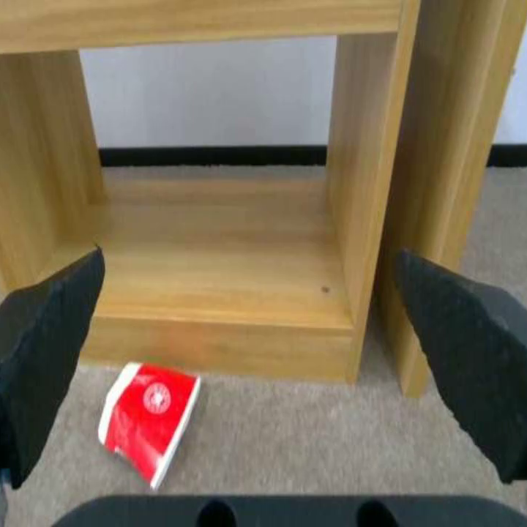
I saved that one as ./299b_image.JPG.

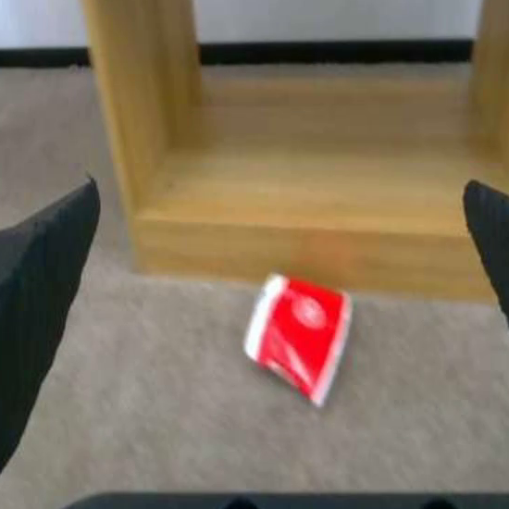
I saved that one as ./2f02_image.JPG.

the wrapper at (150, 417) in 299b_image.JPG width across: 117 mm
